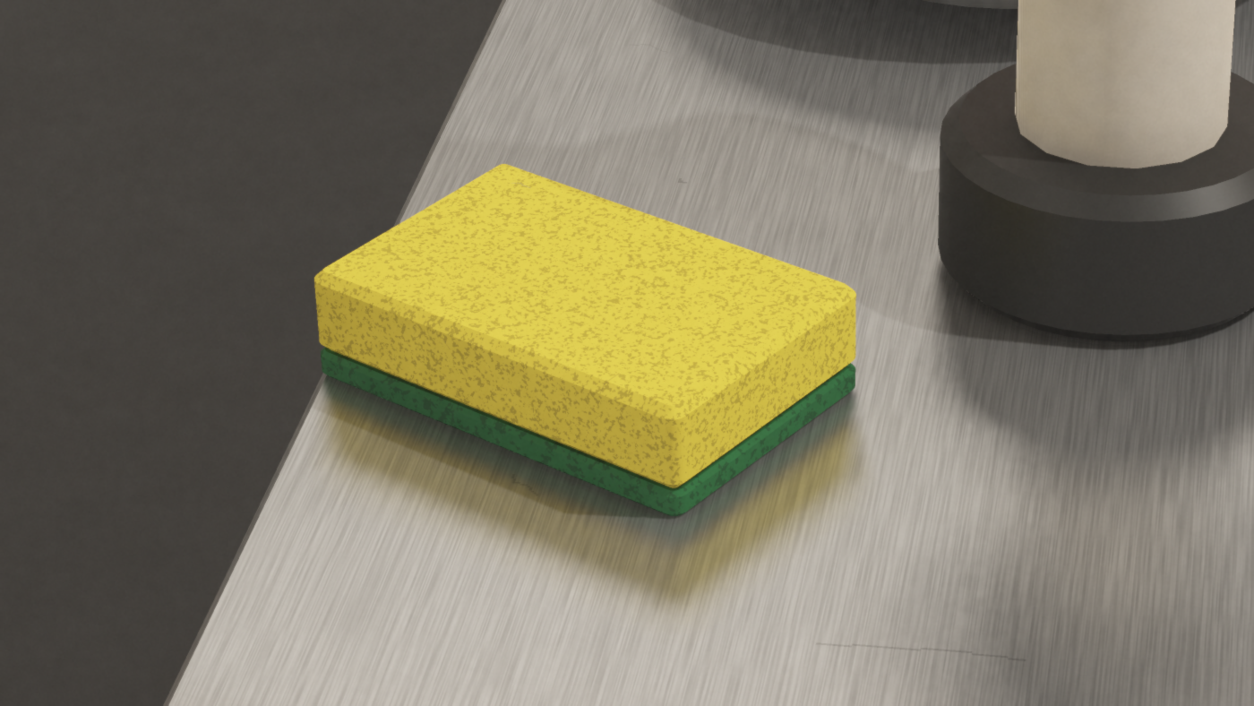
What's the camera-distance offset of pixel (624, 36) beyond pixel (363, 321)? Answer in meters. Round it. around 0.15m
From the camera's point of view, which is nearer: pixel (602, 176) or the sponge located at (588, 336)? the sponge located at (588, 336)
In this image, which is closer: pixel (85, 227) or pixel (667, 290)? pixel (667, 290)
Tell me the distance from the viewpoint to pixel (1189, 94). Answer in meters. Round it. around 0.74m
